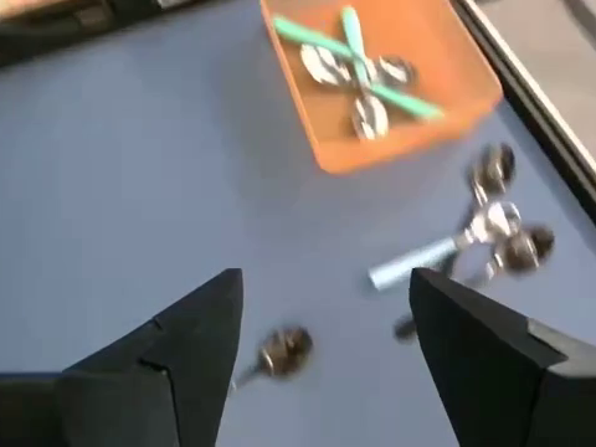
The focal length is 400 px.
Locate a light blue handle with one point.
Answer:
[407,268]

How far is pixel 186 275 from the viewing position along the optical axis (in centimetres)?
39.6

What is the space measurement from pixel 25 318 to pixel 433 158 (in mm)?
439

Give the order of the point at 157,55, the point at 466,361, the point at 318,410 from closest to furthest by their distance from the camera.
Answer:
the point at 466,361, the point at 318,410, the point at 157,55

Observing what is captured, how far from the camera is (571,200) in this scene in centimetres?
40.1

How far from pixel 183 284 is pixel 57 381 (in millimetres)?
372

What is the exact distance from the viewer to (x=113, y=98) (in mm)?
483

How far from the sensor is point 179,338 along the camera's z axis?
0.221ft

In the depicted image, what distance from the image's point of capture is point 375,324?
1.210ft

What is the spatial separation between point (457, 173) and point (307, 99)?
18.3 centimetres

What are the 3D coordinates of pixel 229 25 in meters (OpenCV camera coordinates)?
(-0.088, -0.253, 0.517)

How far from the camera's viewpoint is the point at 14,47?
1.622ft

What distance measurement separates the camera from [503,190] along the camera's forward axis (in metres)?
0.406

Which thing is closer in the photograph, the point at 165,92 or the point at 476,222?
the point at 476,222

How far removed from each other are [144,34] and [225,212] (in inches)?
11.08

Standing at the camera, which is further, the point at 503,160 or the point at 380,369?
the point at 503,160

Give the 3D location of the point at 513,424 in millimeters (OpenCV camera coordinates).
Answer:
(36, 34, 67)

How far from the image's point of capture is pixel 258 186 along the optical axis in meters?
0.428
